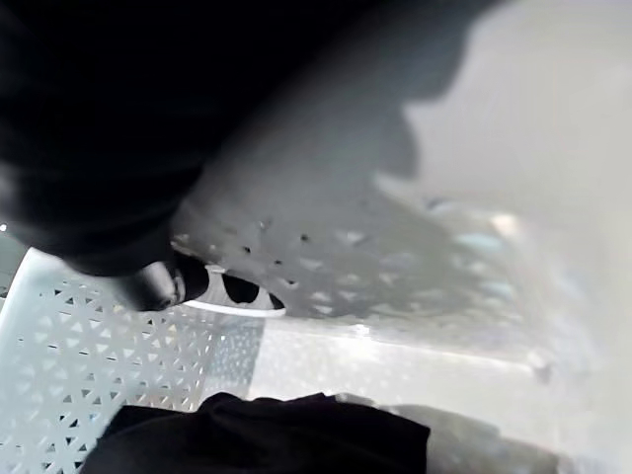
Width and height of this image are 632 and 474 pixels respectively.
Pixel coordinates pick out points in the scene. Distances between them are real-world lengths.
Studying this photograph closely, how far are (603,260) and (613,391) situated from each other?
0.068 metres

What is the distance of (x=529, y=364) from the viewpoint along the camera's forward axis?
16.0 cm

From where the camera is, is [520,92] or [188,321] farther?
[188,321]

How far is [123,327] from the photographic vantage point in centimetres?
24.1

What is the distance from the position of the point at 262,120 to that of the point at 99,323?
240mm

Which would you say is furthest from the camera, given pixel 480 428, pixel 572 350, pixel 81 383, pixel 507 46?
pixel 81 383

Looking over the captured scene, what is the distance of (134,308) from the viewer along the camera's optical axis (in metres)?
0.113

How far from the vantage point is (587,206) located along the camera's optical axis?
0.070 m

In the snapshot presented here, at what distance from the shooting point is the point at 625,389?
4.24 inches

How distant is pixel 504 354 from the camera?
0.161 meters

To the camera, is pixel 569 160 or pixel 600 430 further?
pixel 600 430

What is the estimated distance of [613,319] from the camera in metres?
0.096

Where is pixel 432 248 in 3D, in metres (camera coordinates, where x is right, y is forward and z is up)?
(0.037, 0.089, 0.000)

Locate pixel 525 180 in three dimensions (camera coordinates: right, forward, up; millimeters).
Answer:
(49, 67, 16)

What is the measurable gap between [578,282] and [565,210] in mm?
37

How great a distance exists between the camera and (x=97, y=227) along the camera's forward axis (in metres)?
0.067

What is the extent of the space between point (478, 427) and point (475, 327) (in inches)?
3.07

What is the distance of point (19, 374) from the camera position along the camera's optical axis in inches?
7.55

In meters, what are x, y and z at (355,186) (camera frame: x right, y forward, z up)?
(0.012, 0.074, 0.016)

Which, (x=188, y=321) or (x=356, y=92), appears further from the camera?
(x=188, y=321)

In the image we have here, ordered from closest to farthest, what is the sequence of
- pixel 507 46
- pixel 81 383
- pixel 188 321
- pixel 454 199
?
pixel 507 46
pixel 454 199
pixel 81 383
pixel 188 321

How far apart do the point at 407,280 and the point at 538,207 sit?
0.047 meters

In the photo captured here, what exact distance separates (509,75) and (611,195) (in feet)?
0.129
